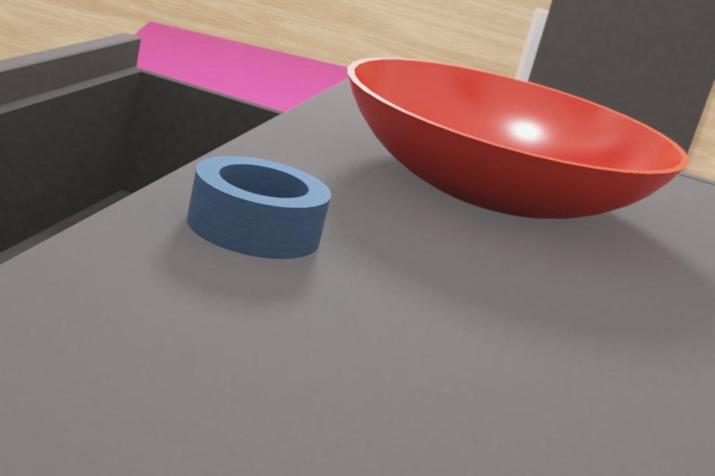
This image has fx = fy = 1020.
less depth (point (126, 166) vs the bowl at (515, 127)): the bowl at (515, 127)
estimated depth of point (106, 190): 0.663 meters
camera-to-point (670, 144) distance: 0.482 meters
